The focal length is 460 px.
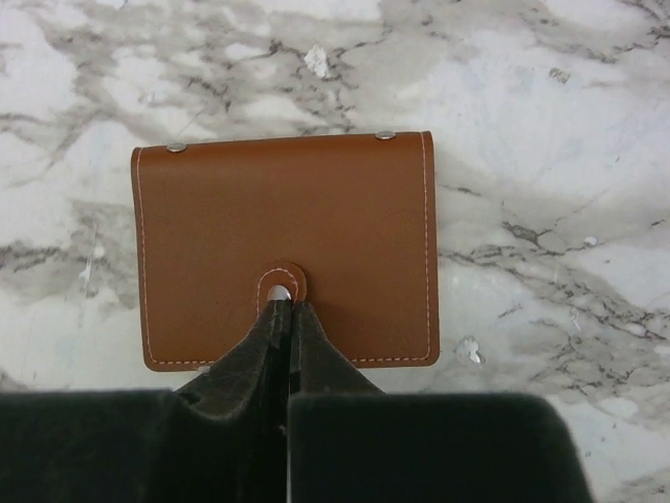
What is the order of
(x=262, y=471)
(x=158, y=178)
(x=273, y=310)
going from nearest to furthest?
(x=262, y=471)
(x=273, y=310)
(x=158, y=178)

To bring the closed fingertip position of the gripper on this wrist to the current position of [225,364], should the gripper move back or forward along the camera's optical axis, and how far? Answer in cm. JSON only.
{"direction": "back", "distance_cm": 5.7}

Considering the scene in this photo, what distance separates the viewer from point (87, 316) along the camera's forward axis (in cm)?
16.5

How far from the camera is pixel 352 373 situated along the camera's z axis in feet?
0.289

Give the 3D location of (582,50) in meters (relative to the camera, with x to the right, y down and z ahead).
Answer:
(0.092, -0.075, 0.174)

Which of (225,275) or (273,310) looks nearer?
(273,310)

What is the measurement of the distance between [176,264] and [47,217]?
0.189 feet

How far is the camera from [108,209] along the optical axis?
0.167 m

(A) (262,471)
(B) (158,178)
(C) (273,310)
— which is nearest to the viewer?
(A) (262,471)

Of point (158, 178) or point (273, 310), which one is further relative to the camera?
point (158, 178)

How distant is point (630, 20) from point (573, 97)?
1.44 inches

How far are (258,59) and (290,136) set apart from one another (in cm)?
3.2

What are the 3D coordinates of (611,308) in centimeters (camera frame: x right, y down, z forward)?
(10.1, 2.1, 17.1)

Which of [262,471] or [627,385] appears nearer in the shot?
[262,471]

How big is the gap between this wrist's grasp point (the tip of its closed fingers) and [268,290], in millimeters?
14

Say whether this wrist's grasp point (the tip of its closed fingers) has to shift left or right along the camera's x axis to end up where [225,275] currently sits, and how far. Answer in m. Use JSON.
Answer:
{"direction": "left", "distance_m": 0.024}

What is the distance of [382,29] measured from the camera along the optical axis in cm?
17.2

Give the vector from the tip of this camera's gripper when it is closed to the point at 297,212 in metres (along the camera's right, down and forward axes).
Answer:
(0.001, -0.033, 0.008)

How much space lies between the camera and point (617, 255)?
17.2cm

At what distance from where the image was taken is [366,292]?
15.8 cm

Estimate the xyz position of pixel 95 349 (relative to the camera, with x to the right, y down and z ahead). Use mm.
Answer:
(-90, 37, 165)

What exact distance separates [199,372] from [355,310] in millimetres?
64

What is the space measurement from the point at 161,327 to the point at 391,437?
0.468 feet

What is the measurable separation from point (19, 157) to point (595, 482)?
0.247 m

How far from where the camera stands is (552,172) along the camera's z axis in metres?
0.172

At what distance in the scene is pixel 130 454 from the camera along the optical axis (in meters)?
0.030

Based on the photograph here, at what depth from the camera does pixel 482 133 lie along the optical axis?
0.172 m
